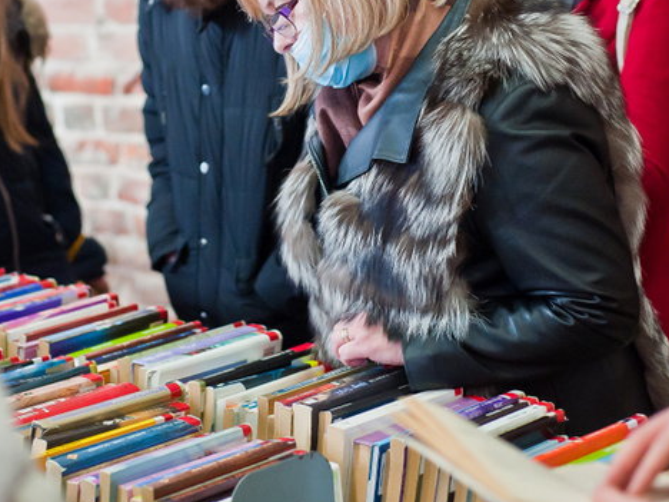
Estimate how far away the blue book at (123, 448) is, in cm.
139.1
